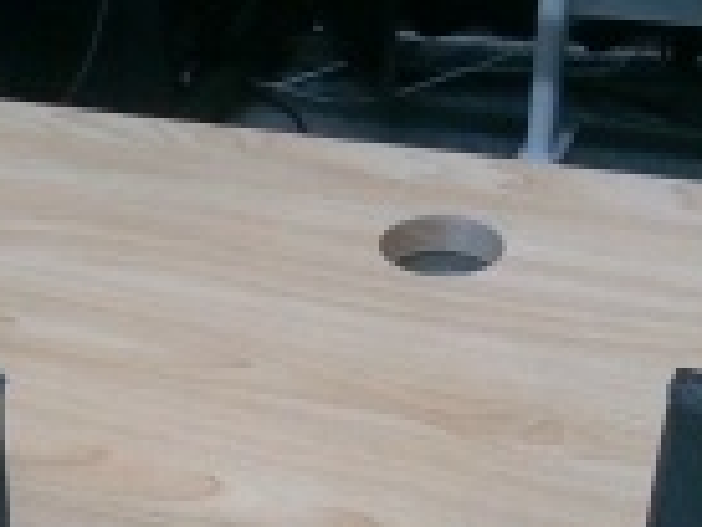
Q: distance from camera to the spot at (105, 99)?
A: Maybe 1749 mm.
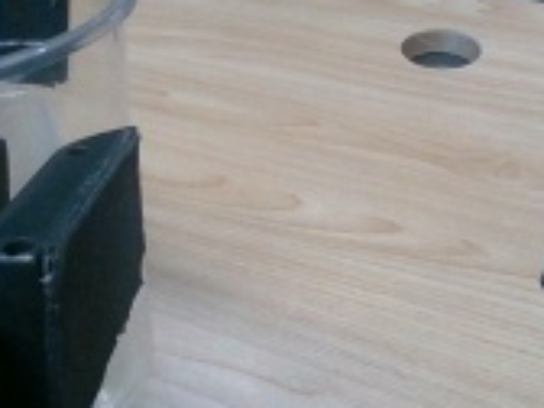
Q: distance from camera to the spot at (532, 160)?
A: Maybe 354 mm.
